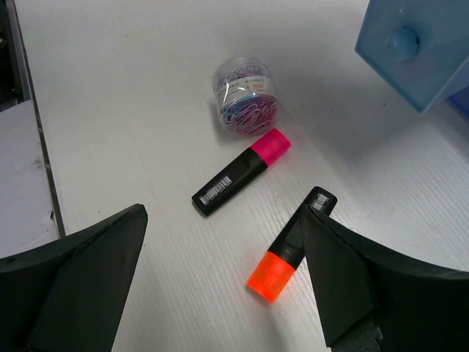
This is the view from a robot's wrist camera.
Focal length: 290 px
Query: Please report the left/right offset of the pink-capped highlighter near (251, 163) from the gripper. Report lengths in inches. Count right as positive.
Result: 0.8
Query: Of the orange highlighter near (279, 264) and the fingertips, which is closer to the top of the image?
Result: the fingertips
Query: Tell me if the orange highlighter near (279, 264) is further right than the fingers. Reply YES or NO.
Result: YES
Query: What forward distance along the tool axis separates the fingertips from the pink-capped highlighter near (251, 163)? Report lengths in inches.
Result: 3.9
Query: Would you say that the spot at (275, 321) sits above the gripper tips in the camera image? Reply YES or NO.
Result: NO
